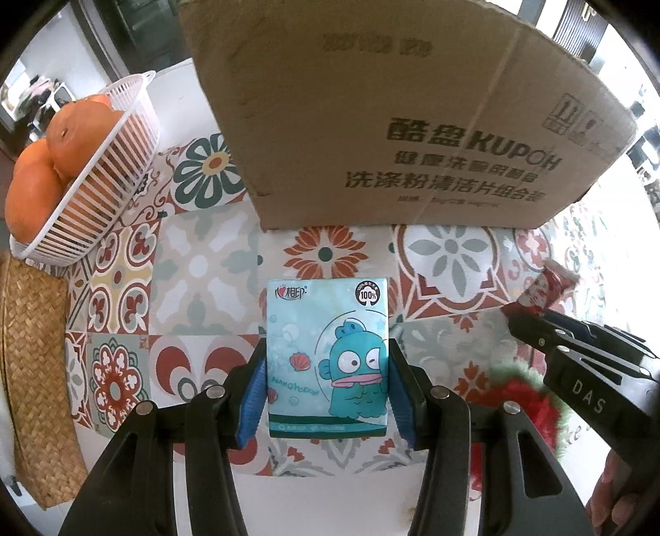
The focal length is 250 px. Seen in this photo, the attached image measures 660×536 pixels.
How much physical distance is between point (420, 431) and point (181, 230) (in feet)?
0.673

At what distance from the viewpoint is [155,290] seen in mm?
165

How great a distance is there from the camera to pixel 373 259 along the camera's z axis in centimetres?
16.7

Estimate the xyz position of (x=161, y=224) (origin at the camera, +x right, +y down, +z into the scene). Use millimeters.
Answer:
(-143, -49, 181)

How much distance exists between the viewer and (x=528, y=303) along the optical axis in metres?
0.133

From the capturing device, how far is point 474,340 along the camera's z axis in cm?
15.1

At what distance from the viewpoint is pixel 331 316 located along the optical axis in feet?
0.330

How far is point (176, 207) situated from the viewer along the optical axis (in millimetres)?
185

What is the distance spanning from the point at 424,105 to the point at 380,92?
0.058ft

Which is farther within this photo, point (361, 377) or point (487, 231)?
point (487, 231)

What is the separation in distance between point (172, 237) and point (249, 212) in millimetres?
70

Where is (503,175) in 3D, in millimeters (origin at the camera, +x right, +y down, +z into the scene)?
(95, -57, 104)

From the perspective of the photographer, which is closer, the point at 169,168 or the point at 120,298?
the point at 120,298

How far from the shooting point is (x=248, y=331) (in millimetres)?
157

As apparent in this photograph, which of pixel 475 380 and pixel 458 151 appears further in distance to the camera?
pixel 475 380

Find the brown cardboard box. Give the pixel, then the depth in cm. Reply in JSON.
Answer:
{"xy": [412, 124], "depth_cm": 8.1}

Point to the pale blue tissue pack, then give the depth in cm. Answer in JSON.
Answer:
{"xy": [326, 359], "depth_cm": 9.7}

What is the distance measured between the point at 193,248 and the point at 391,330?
15.5 cm

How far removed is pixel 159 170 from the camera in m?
0.199
